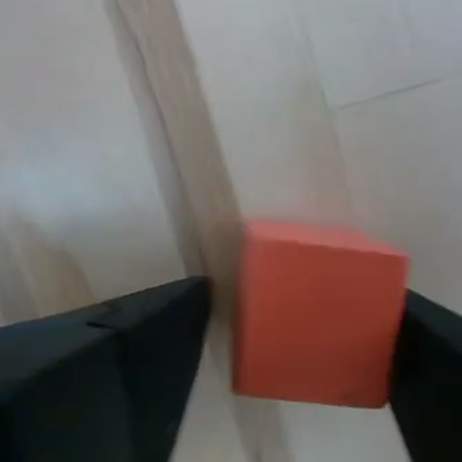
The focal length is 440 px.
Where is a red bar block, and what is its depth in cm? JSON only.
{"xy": [321, 300], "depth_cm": 7.8}
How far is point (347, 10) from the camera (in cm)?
10.3
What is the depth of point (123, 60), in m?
0.103
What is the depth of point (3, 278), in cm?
10.8
